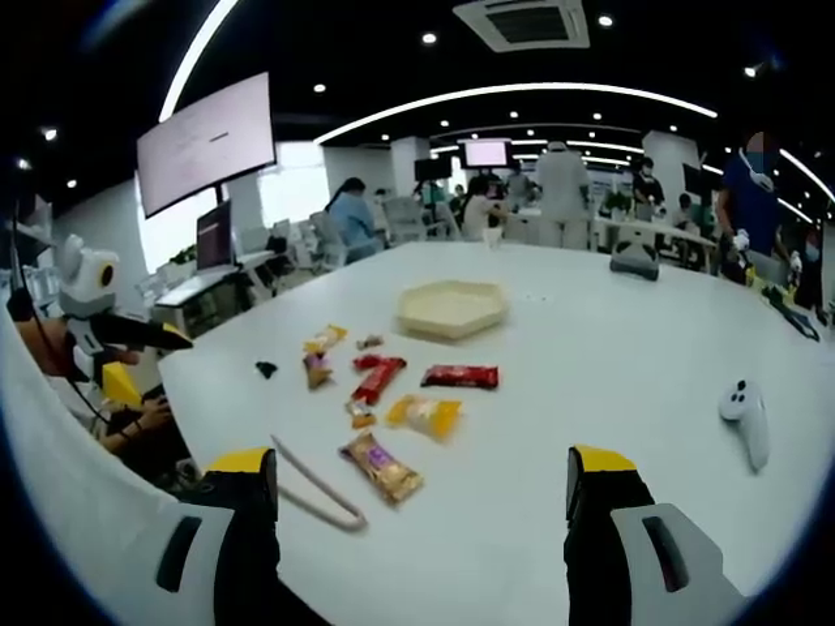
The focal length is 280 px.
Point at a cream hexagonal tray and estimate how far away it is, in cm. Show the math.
Pixel: (450, 309)
Opposite edges: (398, 309), (508, 309)
Size in pixels = 508 - 398 = 110 px
True size: about 19.8 cm
Depth = focal length * true size / size in pixels = 280 * 19.8 / 110 = 50.4 cm
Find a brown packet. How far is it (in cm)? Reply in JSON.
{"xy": [395, 481], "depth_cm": 20.3}
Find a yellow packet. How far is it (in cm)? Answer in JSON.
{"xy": [433, 417], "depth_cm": 26.4}
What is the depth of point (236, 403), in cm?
32.0
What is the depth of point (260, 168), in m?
0.657
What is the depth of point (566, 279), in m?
0.645
